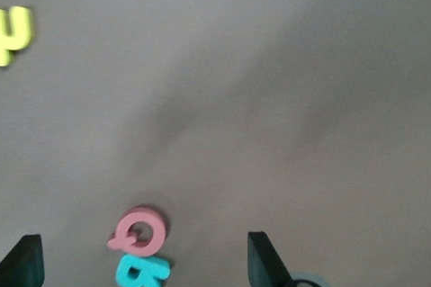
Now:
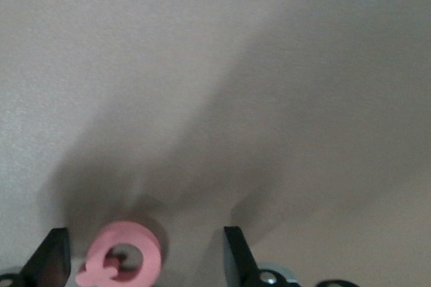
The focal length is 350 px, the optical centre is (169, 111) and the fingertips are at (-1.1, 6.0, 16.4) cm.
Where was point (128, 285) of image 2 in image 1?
[141, 250]
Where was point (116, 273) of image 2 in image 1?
[134, 241]
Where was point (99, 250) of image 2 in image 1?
[124, 225]
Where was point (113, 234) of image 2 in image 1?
[135, 215]
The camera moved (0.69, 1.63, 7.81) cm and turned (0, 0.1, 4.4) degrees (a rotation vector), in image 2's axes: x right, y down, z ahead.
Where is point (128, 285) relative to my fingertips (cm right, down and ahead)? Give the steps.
Same point in image 1: (141, 250)
Lens distortion: small
Corrected for the turn = (141, 250) rotated by (0, -0.1, -4.4) degrees = (151, 252)
Disparity in y = 252 − 285 = -33 px
Pixels from centre = 252 − 111 = 141 px
Depth = (focal length × move down − pixels from centre × move ahead) / disparity = (350 × 1.63 − 141 × 7.81) / (-33) = (570.5 − 1101.21) / (-33) = -530.71 / (-33) = 16.1 cm
Right of the camera = (x − centre x) × depth / focal length = (128 − 169) × 16.1 / 350 = -1.9 cm
Down from the camera = (y − centre y) × depth / focal length = (285 − 111) × 16.1 / 350 = 8.0 cm
From the fingertips = (right, down, depth) − fingertips = (-1.9, 8.0, 16.1) − (-1.1, 6.0, 16.4) = (-0.8, 2.0, -0.3) cm
Between the fingers? no
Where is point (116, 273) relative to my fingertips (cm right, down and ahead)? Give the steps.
Same point in image 1: (134, 241)
Lens distortion: small
Corrected for the turn = (134, 241) rotated by (0, -0.1, -4.4) degrees = (143, 243)
Disparity in y = 243 − 273 = -30 px
Pixels from centre = 243 − 111 = 132 px
Depth = (focal length × move down − pixels from centre × move ahead) / disparity = (350 × 1.63 − 132 × 7.81) / (-30) = (570.5 − 1030.92) / (-30) = -460.42 / (-30) = 15.3 cm
Right of the camera = (x − centre x) × depth / focal length = (116 − 169) × 15.3 / 350 = -2.3 cm
Down from the camera = (y − centre y) × depth / focal length = (273 − 111) × 15.3 / 350 = 7.1 cm
From the fingertips = (right, down, depth) − fingertips = (-2.3, 7.1, 15.3) − (-1.1, 6.0, 16.4) = (-1.2, 1.1, -1.1) cm
Between the fingers? maybe
